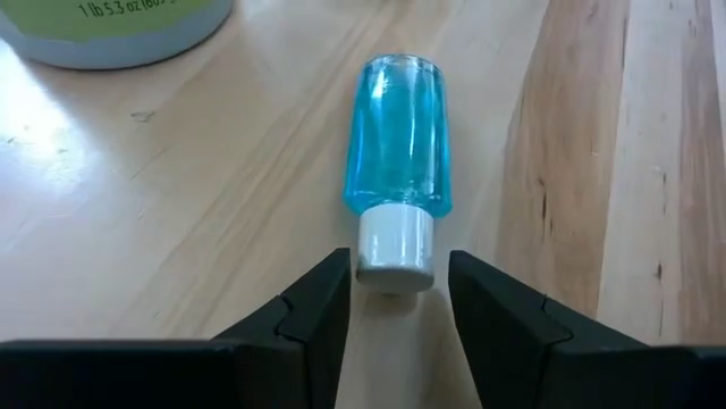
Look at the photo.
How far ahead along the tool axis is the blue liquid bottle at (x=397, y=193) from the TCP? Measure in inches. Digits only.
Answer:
0.3
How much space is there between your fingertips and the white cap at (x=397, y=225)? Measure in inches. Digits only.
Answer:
0.6
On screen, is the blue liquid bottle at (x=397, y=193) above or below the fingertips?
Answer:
above
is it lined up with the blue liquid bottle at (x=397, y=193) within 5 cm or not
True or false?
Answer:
true
